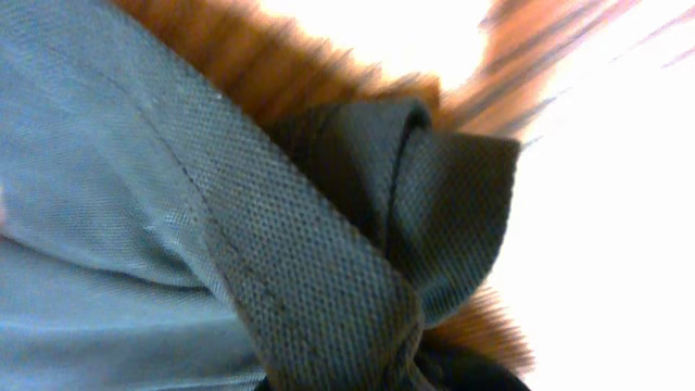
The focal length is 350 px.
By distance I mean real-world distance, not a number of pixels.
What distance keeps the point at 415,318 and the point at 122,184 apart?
0.353ft

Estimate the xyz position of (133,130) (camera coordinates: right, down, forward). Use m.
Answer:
(-0.061, -0.018, 0.102)

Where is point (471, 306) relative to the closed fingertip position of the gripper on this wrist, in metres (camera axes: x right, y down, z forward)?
(0.038, -0.001, 0.009)

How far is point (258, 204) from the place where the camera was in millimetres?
70

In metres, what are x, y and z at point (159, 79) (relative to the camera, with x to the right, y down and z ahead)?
(-0.043, -0.026, 0.081)

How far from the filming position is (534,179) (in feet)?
0.251

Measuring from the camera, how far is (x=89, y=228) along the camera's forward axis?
0.430ft

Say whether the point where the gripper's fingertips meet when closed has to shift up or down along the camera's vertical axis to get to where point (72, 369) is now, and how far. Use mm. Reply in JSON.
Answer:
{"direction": "down", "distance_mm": 59}

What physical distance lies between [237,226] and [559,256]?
0.077m

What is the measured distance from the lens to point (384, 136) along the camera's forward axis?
0.238 ft

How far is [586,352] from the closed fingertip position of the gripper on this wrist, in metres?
0.074

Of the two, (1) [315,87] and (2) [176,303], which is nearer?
(1) [315,87]

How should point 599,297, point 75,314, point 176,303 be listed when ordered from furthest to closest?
point 75,314 → point 176,303 → point 599,297

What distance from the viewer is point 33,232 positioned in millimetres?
138

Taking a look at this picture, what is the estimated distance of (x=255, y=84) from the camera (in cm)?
8.2

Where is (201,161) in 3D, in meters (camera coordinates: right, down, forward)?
(-0.031, -0.007, 0.077)

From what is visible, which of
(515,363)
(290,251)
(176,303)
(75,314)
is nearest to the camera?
(290,251)

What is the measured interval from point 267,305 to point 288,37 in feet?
0.179

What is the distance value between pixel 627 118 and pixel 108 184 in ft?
0.477

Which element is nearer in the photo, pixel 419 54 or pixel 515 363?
pixel 419 54

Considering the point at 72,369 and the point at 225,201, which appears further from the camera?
the point at 72,369

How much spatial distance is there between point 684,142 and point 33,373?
286mm

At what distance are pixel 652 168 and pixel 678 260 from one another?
27 mm

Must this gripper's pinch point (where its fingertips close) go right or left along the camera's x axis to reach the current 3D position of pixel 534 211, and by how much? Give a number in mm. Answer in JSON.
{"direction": "right", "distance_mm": 44}

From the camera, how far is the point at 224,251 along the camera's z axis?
7.4cm

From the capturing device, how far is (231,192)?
2.88 inches

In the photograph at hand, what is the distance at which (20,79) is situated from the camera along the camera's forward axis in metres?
0.101
